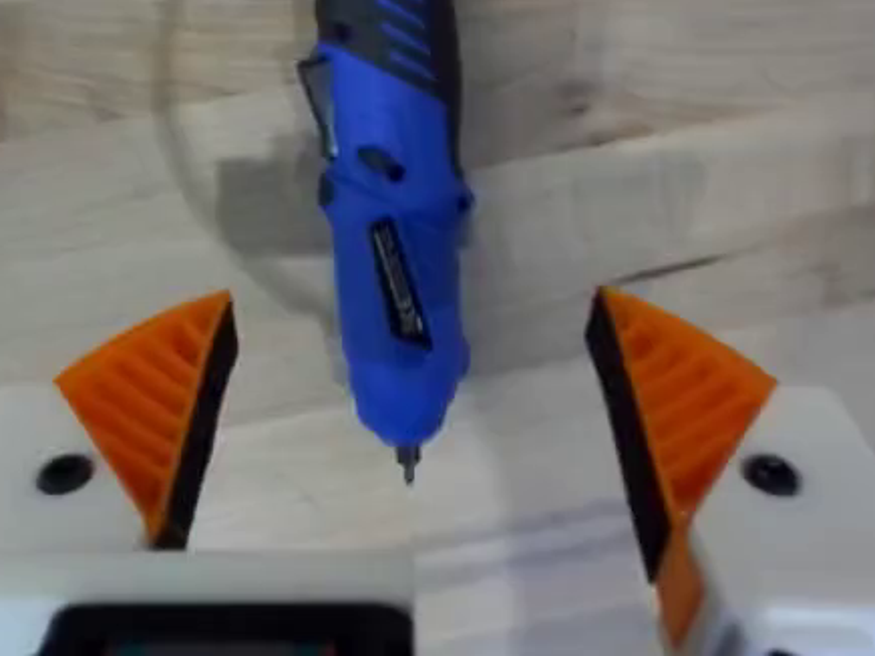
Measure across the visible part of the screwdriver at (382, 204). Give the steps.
Actual size ≈ 5.3 cm
Endpoints: (325, 209), (472, 198)
Size in pixels = sqrt((472 - 325)^2 + (209 - 198)^2) = 147 px
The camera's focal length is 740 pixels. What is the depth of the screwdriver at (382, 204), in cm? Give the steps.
Depth = focal length * actual size / size in pixels = 740 * 5.3 / 147 = 26.7 cm
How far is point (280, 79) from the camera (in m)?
0.27
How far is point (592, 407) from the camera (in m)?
0.33
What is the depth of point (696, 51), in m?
0.28
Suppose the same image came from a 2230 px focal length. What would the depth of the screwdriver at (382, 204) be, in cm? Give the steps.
Depth = focal length * actual size / size in pixels = 2230 * 5.3 / 147 = 80.4 cm
